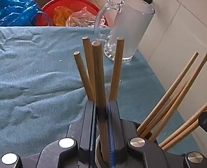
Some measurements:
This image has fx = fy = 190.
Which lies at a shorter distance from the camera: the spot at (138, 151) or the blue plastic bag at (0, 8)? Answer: spot at (138, 151)
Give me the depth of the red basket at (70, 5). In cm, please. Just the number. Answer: 81.6
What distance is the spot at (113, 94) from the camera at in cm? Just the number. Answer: 15.4
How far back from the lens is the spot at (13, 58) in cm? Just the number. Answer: 36.4
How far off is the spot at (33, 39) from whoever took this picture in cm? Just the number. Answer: 41.8
